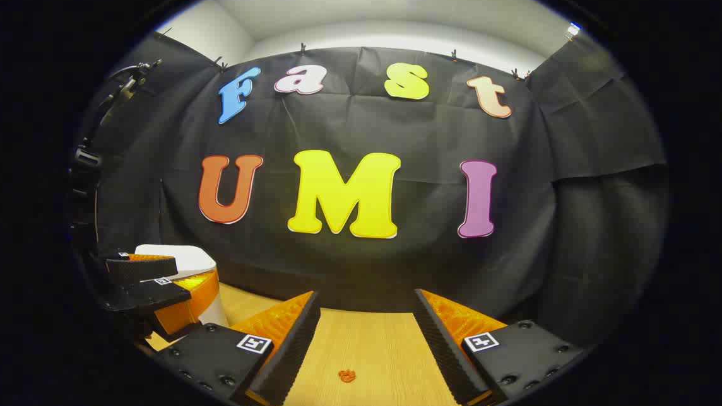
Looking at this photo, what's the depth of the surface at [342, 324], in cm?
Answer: Along the camera's viewing axis, the surface at [342, 324] is 54.6 cm out.
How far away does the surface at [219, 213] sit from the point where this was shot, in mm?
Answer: The z-distance from the camera to the surface at [219, 213] is 669 mm.
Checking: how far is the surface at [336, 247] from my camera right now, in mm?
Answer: Seen from the camera, the surface at [336, 247] lies at a depth of 629 mm.
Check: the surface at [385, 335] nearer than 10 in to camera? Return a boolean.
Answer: false
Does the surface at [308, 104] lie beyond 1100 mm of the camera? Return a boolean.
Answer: false
